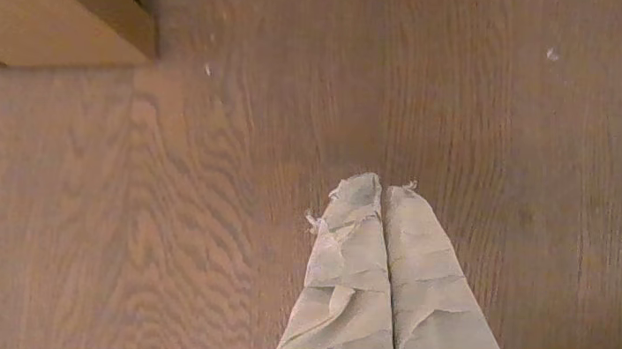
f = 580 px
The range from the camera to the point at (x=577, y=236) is 0.55 meters.
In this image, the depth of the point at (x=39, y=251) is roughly 0.58 meters.
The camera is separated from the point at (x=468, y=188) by 0.56 meters.
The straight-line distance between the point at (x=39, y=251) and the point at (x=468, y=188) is 0.44 meters.
